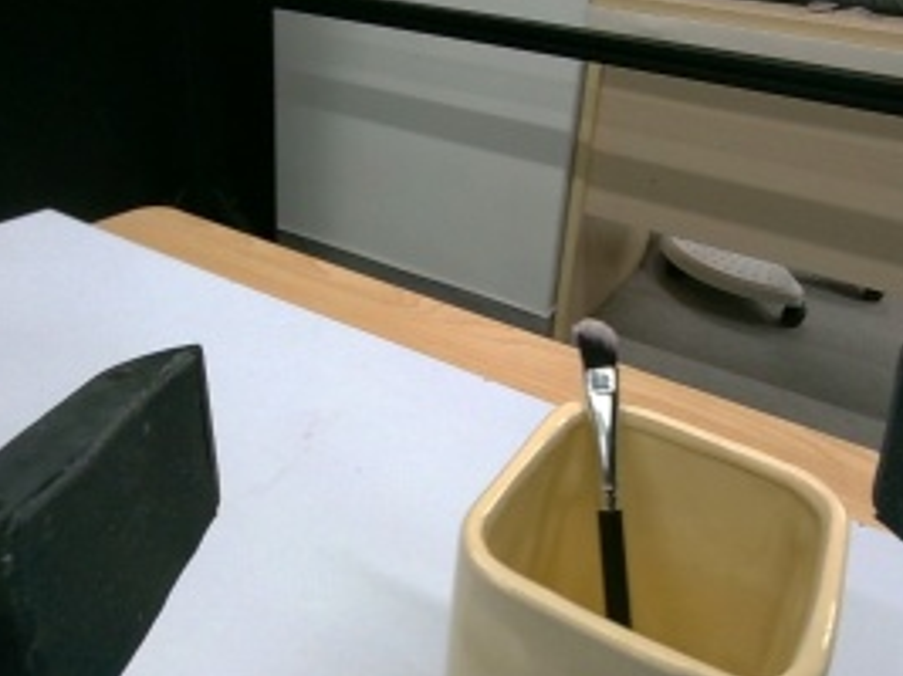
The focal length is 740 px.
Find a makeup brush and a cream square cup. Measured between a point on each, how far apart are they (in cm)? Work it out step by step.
Makeup brush: pixel (596, 336), depth: about 21.3 cm
Cream square cup: pixel (735, 525), depth: about 21.0 cm
Difference in the image plane: about 6.7 cm
Depth difference = 21.3 - 21.0 = 0.3 cm
Distance = sqrt(difference in the image plane^2 + depth difference^2) = sqrt(6.7^2 + 0.3^2) = 6.7 cm
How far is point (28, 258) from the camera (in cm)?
50.8
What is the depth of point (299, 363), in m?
0.421
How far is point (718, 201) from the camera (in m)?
1.340
